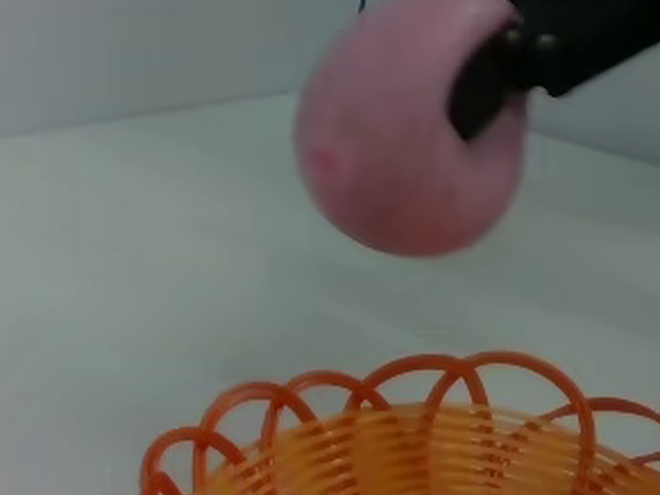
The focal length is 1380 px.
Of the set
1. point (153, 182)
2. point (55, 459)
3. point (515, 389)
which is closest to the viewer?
point (55, 459)

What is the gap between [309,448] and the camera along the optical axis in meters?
0.331

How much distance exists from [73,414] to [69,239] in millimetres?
153

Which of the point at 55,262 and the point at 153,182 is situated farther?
the point at 153,182

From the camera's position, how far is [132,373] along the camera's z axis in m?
0.446

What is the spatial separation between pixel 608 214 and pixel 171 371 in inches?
14.09

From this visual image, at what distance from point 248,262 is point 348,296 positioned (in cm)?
4.6

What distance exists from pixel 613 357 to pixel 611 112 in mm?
351

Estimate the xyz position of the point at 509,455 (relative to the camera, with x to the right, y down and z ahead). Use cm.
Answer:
(4.6, 5.4, 36.1)

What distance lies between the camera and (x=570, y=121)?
879 mm

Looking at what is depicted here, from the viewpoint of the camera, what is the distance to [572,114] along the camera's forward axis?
0.875m

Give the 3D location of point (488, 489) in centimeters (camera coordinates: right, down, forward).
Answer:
(4.0, 6.2, 35.7)

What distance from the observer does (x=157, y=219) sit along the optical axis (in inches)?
23.47

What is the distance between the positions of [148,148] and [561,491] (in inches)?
15.25

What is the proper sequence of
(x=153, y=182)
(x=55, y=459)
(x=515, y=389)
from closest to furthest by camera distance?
(x=55, y=459) < (x=515, y=389) < (x=153, y=182)

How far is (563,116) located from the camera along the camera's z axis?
881 millimetres

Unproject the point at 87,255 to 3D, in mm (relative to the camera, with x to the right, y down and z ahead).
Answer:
(-95, 3, 539)

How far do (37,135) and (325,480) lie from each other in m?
0.389

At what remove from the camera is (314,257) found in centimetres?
58.5

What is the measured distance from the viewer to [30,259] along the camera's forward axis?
523 millimetres

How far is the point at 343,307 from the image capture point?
53.6cm
